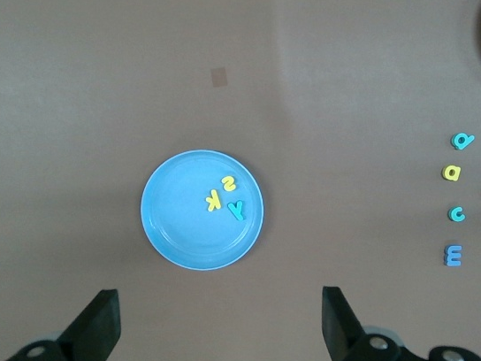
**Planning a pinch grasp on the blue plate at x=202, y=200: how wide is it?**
Approx. 20cm

